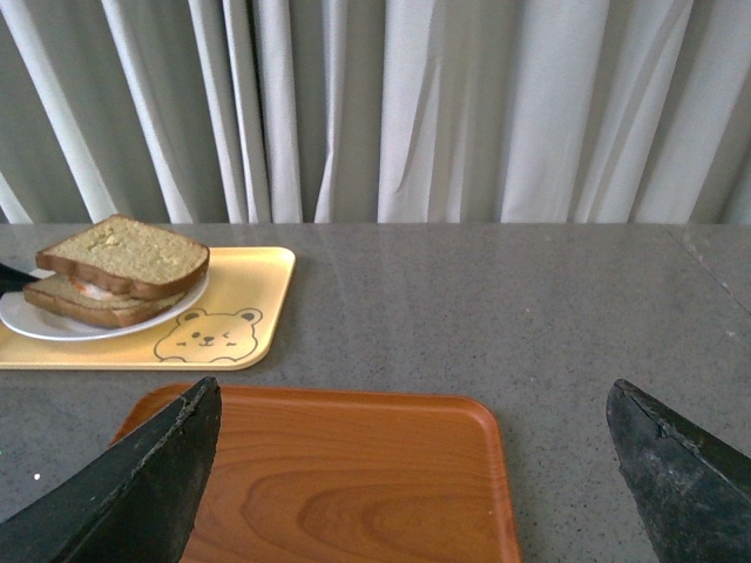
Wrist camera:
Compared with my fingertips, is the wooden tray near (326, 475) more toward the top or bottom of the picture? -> bottom
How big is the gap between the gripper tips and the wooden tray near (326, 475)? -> 28.0 cm
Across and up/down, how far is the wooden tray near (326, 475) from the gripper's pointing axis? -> left: 4.5 cm; down: 22.8 cm
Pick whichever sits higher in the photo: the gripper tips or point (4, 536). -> the gripper tips
